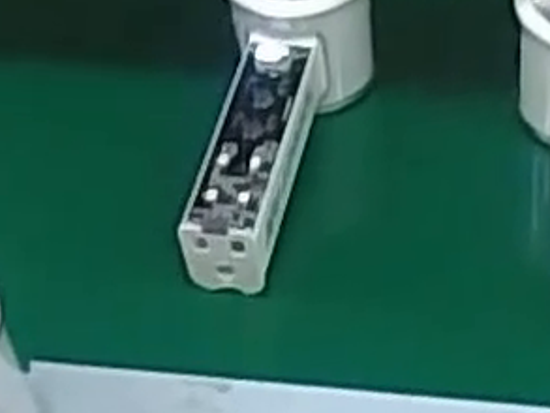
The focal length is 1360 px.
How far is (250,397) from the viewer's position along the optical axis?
43.2 centimetres

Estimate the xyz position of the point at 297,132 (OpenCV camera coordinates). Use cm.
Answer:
(0.8, -2.7, 49.4)

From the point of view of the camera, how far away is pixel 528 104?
19.83 inches

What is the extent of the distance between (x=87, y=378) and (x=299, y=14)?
0.154 metres

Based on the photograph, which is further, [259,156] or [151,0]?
[151,0]

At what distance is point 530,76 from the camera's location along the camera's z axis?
0.496m

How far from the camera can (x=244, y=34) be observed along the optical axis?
1.670ft

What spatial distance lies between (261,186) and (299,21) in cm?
7.5

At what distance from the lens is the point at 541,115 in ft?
1.633

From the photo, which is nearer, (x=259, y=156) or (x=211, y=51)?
(x=259, y=156)

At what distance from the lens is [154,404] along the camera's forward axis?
436 mm

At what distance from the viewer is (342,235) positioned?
2.102 feet

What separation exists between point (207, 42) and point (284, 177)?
5.01 inches

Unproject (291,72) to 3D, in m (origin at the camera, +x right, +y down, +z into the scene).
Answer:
(0.006, -0.048, 0.496)

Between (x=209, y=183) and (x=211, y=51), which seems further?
(x=211, y=51)

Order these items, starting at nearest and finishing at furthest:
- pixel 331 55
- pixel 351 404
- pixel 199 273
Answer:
pixel 351 404 → pixel 199 273 → pixel 331 55

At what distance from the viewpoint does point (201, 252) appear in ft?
1.506

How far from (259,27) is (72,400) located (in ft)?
0.505

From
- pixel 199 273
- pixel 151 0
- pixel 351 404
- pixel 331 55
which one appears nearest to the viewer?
pixel 351 404

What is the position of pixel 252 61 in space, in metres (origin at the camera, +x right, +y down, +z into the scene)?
(-0.008, -0.053, 0.505)

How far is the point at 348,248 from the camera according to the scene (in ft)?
2.104

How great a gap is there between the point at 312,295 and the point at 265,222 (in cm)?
20.3

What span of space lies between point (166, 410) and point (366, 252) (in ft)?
0.692
